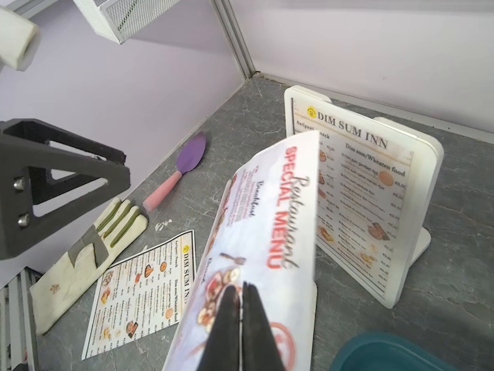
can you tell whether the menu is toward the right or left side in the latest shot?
left
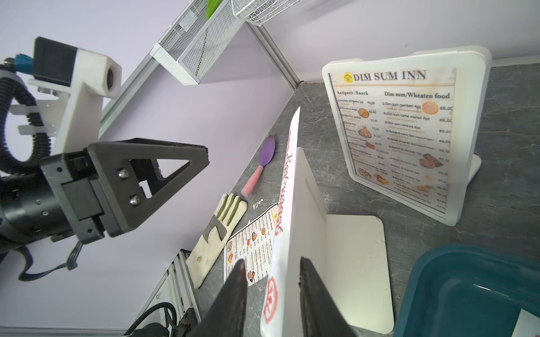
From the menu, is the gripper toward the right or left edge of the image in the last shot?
left
